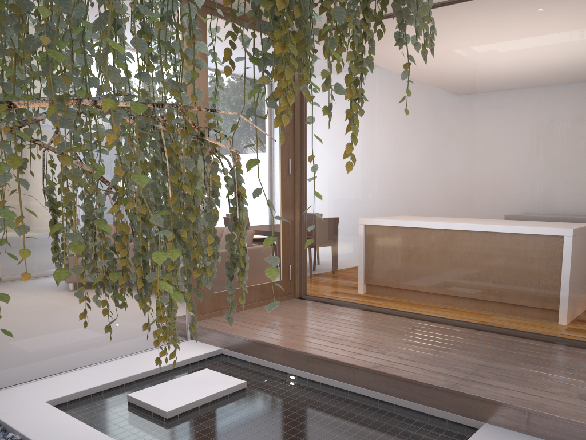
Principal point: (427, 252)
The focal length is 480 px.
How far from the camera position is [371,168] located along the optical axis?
4134mm

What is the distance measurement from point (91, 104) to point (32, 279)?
2850 mm

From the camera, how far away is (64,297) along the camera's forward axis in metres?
3.03

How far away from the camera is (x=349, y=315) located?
13.2ft

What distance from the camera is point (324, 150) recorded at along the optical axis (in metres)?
4.40

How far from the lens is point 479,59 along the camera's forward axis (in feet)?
11.6

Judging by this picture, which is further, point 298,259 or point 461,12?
point 298,259

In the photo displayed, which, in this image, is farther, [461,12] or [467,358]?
[461,12]

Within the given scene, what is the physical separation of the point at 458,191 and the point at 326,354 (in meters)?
1.55

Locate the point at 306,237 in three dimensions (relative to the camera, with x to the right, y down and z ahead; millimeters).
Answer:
(-1173, -145, 4613)

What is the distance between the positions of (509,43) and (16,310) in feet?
11.5

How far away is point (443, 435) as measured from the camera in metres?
2.44

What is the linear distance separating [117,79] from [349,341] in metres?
3.01

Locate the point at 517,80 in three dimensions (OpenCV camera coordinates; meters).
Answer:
(0.61, -1.21, 3.39)

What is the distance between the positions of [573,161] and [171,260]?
8.95ft

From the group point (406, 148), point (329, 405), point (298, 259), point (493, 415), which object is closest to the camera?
point (493, 415)

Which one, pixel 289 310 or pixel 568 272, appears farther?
pixel 289 310

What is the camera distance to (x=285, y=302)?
4478mm

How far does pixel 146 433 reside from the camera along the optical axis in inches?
95.2

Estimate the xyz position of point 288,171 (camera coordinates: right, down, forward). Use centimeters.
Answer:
(-131, -75, 447)

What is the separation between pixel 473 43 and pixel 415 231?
58.5 inches

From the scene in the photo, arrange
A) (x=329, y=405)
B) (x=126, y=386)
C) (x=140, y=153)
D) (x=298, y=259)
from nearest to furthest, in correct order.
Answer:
(x=140, y=153) < (x=329, y=405) < (x=126, y=386) < (x=298, y=259)

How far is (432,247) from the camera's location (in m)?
3.88
